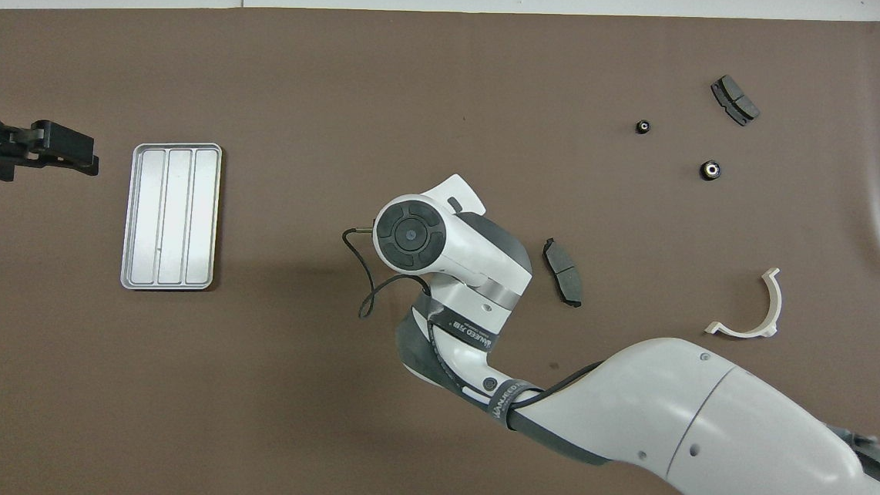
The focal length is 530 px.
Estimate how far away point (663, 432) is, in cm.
40.6
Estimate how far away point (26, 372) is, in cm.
83.2
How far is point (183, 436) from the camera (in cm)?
81.6
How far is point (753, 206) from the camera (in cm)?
88.8
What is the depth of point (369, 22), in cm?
92.8
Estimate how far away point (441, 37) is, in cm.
92.7
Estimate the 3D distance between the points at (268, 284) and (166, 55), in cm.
44.6
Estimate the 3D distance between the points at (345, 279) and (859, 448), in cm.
67.6
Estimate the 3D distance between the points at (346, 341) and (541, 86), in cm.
54.0
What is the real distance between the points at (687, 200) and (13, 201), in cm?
113.0
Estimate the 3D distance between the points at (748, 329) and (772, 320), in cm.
3.9
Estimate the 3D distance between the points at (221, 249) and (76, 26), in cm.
48.4
